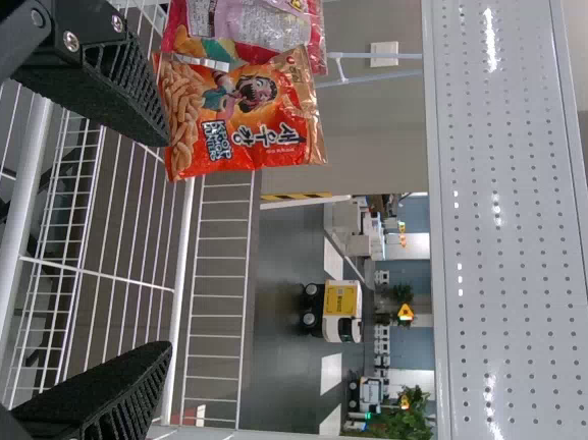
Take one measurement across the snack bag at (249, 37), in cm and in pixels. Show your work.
Real size ≈ 22.6 cm
Opposite edges: (163, 37), (324, 37)
Apparent size = 324 - 163 = 161 px
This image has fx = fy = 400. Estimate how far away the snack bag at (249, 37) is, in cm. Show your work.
Distance from the camera = focal length · real size / apparent size = 400 · 22.6 / 161 = 56.1 cm
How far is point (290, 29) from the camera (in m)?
0.564
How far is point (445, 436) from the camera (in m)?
0.448
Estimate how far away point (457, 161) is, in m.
0.526
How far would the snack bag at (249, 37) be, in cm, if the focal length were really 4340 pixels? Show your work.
Distance from the camera = focal length · real size / apparent size = 4340 · 22.6 / 161 = 609.2 cm
